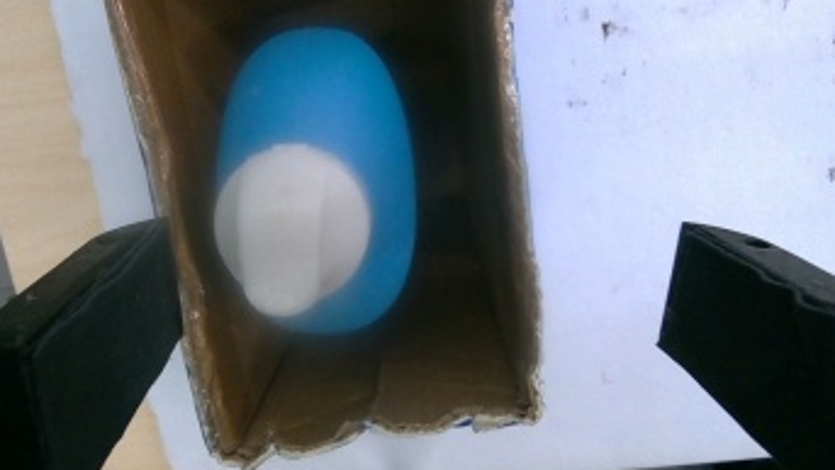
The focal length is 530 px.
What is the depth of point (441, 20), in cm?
28.0
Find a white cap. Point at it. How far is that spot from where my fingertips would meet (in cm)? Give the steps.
Where the fingertips would meet: pixel (410, 237), depth ≈ 11.4 cm
White cap: pixel (293, 230), depth ≈ 10.0 cm
Ahead = object depth - fingertip depth = 10.0 - 11.4 = -1.4 cm
Right of the fingertips ≈ -2.3 cm
Down from the fingertips ≈ -0.2 cm
Total distance = √(ahead² + right² + down²) = √((-1.4)² + (-2.3)² + (-0.2)²) = 2.7 cm
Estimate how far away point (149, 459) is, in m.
0.345
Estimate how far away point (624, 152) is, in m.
0.286
